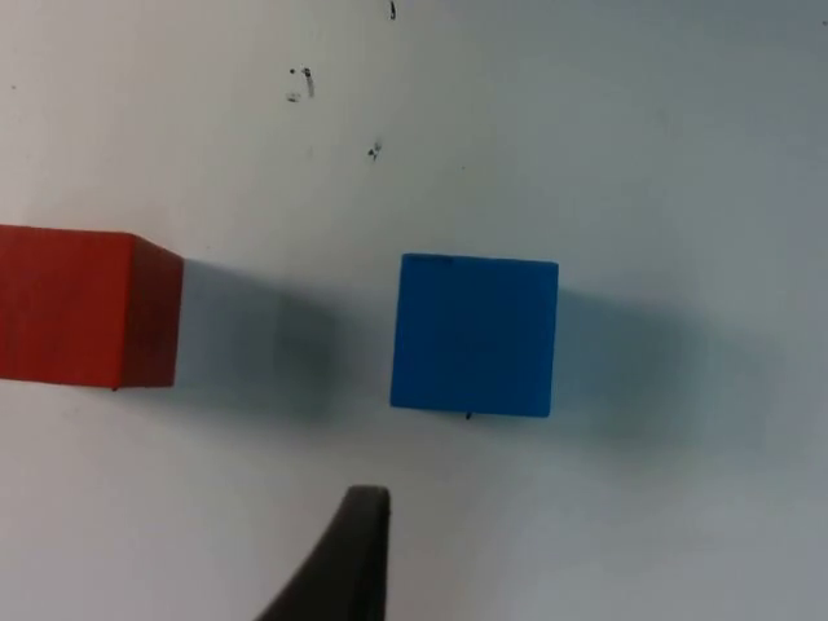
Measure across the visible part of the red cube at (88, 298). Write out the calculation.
Actual size ≈ 4.9 cm
Edge pixels: (83, 385), (93, 230)
Apparent size = sqrt((93 - 83)^2 + (385 - 230)^2) = 155 px
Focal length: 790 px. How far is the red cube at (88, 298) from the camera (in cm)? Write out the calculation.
Distance from the camera = focal length * actual size / apparent size = 790 * 4.9 / 155 = 25.0 cm
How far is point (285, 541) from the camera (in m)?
0.294
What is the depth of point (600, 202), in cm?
29.9
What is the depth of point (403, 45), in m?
0.306
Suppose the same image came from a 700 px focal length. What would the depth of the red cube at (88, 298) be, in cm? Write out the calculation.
Distance from the camera = focal length * actual size / apparent size = 700 * 4.9 / 155 = 22.1 cm
